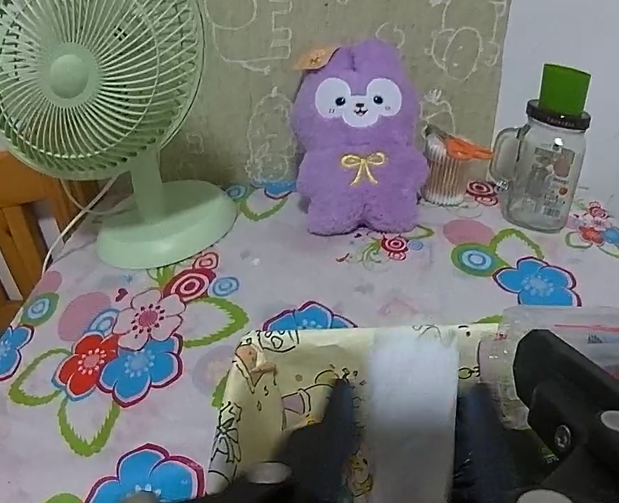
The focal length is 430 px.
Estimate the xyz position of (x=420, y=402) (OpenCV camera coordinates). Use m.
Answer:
(0.028, 0.039, 0.105)

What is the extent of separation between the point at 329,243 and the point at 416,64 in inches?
9.69

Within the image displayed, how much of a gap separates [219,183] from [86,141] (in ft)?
0.875

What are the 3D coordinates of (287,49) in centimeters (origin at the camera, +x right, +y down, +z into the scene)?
(-3.6, -23.9, 47.8)

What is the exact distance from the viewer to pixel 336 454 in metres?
0.083

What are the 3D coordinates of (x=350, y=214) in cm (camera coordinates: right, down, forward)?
(4.1, -3.6, 43.0)

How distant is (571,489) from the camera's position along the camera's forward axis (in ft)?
0.148

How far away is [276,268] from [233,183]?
20.8 cm

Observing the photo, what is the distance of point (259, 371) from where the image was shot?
0.192 m

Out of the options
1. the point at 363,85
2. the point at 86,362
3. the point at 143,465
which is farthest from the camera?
the point at 363,85

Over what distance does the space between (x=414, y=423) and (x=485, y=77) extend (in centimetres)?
49.7

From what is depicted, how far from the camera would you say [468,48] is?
0.462m

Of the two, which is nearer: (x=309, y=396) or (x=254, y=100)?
(x=309, y=396)

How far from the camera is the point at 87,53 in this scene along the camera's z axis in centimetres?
27.0

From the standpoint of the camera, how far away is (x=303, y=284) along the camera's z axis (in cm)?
38.4

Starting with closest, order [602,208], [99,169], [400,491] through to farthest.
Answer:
[400,491] → [99,169] → [602,208]

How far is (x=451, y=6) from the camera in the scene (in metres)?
0.435

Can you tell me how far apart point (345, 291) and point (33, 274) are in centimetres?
56.3

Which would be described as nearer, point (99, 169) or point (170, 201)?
point (99, 169)

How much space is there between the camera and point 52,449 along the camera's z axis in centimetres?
25.0

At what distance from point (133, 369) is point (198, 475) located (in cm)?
11.1

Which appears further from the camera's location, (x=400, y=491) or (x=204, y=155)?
(x=204, y=155)

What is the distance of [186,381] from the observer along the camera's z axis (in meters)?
0.301
